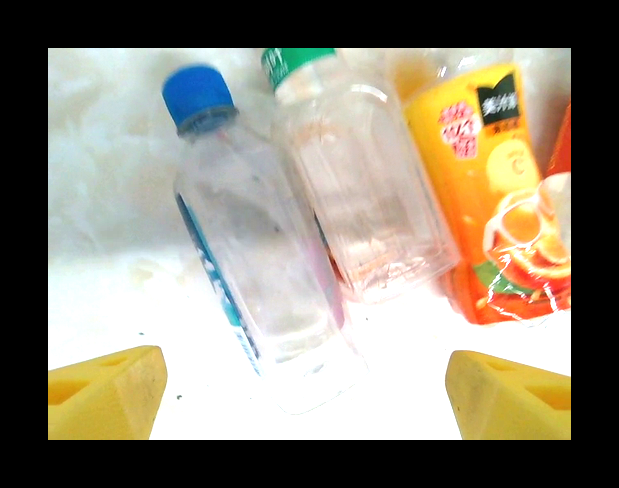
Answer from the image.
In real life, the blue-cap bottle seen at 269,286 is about 16.6 cm long.
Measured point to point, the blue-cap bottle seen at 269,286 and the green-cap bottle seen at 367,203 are 5.8 cm apart.
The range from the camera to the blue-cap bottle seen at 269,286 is 13.9 cm.
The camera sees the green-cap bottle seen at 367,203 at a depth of 14.9 cm.
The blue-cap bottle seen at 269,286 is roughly 5.5 cm across.
